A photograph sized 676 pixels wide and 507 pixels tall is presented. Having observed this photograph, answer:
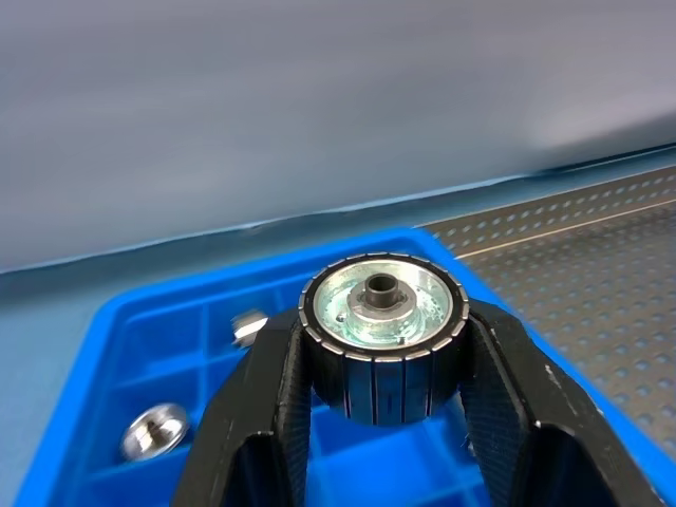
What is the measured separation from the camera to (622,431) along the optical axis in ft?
0.503

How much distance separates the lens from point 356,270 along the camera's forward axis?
0.099 metres

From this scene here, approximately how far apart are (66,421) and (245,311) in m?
0.114

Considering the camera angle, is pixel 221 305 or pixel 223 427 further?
pixel 221 305

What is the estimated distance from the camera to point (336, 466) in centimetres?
20.7

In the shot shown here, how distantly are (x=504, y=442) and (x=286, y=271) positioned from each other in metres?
0.222

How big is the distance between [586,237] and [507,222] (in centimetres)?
7.6

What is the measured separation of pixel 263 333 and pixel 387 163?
41.4 cm

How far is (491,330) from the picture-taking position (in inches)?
3.03

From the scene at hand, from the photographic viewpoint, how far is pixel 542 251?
1.229 feet

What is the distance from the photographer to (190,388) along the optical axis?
0.225 metres

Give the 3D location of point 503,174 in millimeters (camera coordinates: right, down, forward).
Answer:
(206, -101, 520)

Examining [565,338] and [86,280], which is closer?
[565,338]

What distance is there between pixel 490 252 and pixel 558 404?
0.335 meters

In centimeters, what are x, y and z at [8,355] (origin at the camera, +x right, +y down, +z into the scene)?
(-24.7, 7.5, 30.7)

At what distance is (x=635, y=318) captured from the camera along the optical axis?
0.956 ft

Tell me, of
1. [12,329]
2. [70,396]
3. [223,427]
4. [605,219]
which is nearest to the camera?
[223,427]

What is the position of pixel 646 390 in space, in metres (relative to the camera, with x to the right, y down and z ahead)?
(0.180, 0.079, 0.240)

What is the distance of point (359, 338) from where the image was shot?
0.081 m

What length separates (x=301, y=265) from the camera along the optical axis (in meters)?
0.281

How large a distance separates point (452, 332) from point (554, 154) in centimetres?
52.7

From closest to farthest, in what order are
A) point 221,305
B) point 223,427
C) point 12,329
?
point 223,427
point 221,305
point 12,329

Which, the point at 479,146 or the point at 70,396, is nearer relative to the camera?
the point at 70,396
